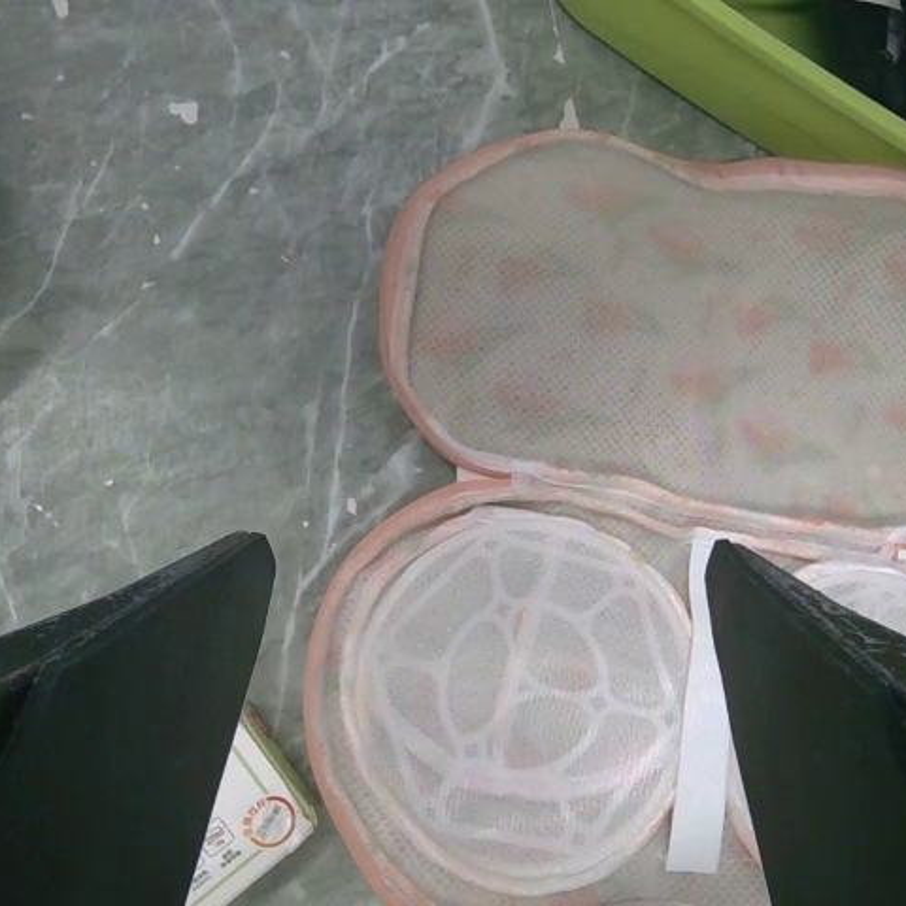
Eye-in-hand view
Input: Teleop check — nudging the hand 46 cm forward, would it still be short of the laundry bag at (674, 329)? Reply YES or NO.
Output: NO
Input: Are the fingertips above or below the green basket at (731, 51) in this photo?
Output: below
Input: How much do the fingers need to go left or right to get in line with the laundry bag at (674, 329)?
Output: right by 7.8 cm
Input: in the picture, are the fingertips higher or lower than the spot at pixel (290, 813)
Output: higher
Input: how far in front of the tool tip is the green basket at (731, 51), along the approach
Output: around 27.8 cm
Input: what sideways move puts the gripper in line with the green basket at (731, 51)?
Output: right by 9.5 cm
